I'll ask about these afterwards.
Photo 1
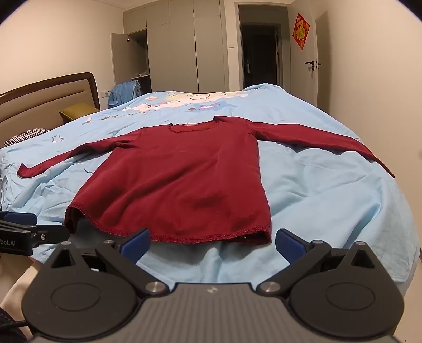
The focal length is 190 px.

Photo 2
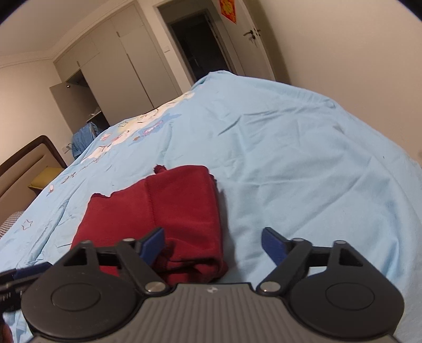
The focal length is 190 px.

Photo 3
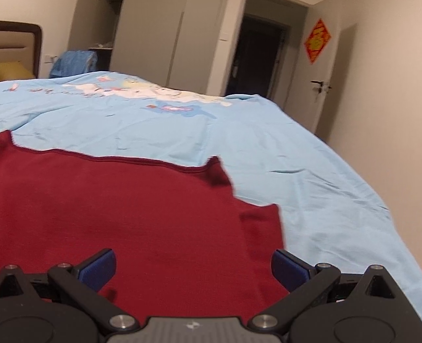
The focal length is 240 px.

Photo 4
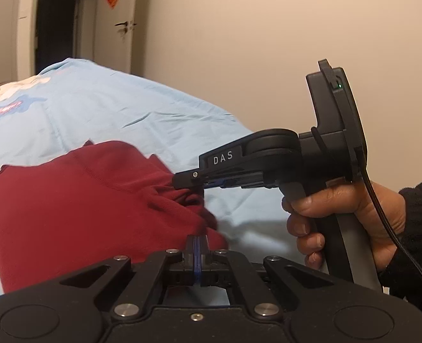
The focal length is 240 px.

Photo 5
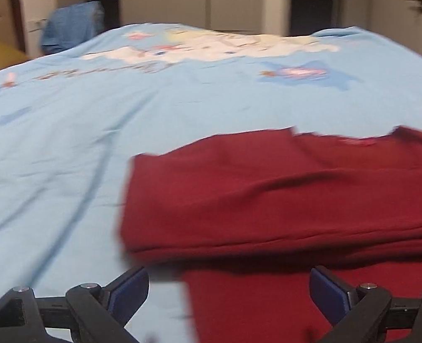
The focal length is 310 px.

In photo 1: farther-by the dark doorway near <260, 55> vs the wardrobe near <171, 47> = 1.1 m
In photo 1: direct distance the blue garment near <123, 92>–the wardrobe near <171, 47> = 1.1 m
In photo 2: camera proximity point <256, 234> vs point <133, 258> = point <133, 258>
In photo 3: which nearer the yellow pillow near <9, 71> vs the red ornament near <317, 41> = the yellow pillow
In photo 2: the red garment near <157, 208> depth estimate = 0.2 m
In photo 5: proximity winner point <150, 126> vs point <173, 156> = point <173, 156>
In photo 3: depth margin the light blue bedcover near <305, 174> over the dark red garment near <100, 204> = 0.2 m
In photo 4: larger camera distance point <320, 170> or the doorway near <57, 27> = the doorway near <57, 27>
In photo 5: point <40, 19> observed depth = 2.1 m
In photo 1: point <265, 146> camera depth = 0.5 m
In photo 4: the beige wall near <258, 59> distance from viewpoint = 1.4 m
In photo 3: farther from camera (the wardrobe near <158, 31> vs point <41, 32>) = the wardrobe near <158, 31>
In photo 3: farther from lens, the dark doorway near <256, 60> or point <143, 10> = the dark doorway near <256, 60>
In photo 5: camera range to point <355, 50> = 1.0 m
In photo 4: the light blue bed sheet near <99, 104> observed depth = 0.6 m
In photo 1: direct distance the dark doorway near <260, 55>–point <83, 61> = 3.6 m
